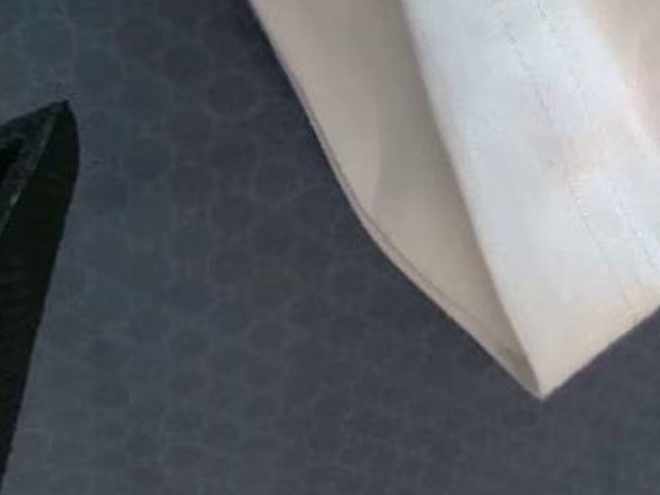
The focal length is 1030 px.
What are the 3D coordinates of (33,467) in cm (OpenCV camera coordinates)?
(-5.1, 3.8, 17.9)

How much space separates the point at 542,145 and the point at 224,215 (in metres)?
0.052

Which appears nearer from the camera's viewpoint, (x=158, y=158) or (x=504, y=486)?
(x=158, y=158)

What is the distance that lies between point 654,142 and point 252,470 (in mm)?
92

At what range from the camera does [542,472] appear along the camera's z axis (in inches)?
8.39

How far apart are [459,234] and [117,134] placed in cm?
5.5

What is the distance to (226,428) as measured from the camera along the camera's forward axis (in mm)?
184

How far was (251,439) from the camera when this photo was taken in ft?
0.613

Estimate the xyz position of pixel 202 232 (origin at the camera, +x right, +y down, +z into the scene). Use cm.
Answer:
(-2.1, -0.3, 16.7)

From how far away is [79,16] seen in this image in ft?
0.476

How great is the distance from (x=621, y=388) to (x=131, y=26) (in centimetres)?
12.1

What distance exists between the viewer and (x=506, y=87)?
0.487 feet

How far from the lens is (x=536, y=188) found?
15.3 cm

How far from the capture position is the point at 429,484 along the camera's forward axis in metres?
0.206

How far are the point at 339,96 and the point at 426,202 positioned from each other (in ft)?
0.070

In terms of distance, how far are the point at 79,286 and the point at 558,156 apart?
78 mm

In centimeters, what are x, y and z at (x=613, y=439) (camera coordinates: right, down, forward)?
(5.8, 3.9, 21.3)

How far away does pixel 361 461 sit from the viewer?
7.73 inches

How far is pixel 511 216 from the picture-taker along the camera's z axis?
15.3 cm
